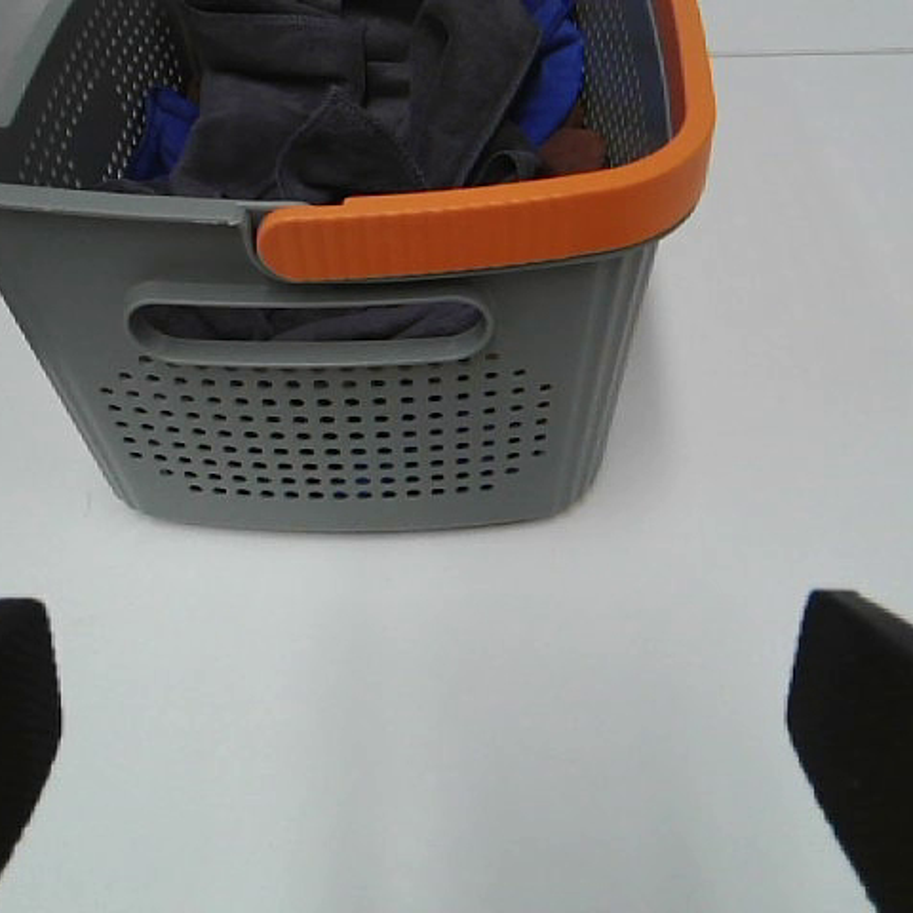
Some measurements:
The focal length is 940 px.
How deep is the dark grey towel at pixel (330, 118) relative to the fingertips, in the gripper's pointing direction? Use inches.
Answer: 13.9 inches
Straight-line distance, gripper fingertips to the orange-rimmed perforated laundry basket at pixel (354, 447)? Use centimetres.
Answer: 24.6 centimetres
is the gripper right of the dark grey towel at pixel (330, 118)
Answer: yes
